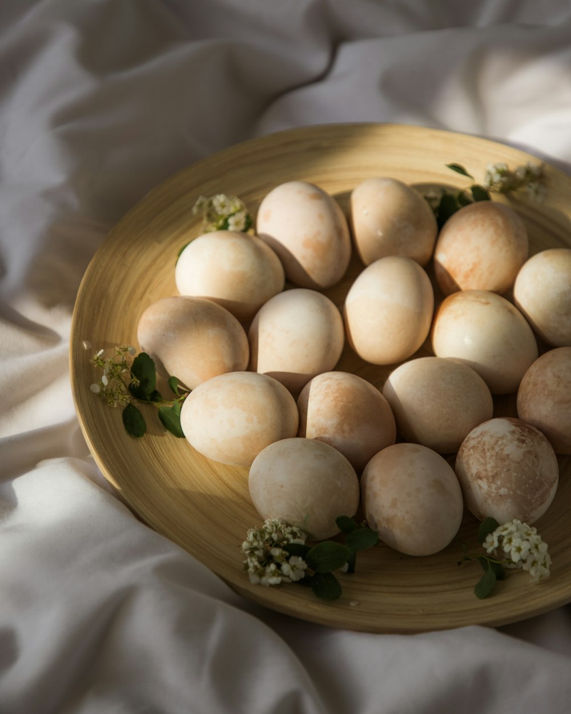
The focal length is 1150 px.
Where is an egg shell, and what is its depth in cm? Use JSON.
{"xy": [237, 416], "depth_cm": 57.1}
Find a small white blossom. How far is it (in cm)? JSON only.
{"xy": [520, 548], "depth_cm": 52.9}
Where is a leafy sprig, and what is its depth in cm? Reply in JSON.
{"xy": [303, 558], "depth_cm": 53.4}
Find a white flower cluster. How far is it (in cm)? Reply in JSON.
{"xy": [273, 553], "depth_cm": 52.9}
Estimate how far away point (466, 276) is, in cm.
64.5
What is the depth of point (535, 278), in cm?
62.8
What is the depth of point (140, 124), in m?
0.73
